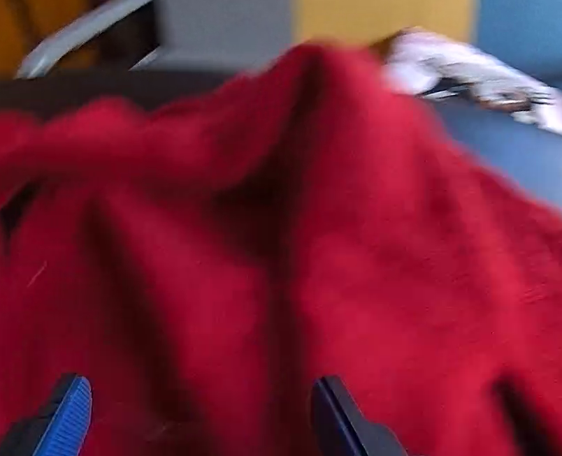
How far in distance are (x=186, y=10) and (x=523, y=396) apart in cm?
107.6

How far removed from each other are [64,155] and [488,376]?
303 millimetres

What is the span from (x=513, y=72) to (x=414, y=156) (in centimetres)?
68.7

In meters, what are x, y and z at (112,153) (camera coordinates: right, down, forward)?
(-0.115, -0.053, 0.278)

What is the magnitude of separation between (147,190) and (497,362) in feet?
0.754

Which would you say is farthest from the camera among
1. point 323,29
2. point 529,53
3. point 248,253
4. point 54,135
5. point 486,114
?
point 323,29

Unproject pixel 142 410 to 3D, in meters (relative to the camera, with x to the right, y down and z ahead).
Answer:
(-0.062, 0.084, 0.178)

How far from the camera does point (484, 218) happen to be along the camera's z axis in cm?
24.6

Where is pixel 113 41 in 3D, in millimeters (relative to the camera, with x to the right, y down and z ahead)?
(-573, -692, 1369)

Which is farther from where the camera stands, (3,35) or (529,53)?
(3,35)

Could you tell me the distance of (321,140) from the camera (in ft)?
0.750

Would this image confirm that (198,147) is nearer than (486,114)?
Yes

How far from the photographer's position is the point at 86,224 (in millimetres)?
264

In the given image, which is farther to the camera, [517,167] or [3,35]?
[3,35]

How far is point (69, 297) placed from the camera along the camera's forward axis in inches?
8.86

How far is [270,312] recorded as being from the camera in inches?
7.98

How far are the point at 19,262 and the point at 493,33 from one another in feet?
2.962

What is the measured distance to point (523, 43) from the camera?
0.726 meters

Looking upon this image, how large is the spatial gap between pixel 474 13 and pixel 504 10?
6.8 cm

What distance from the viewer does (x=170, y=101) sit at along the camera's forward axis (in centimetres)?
41.8

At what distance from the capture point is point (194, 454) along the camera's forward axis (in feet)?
0.527

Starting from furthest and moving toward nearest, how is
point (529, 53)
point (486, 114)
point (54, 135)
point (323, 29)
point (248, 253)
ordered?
1. point (323, 29)
2. point (529, 53)
3. point (486, 114)
4. point (54, 135)
5. point (248, 253)

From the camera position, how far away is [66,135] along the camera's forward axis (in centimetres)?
28.9
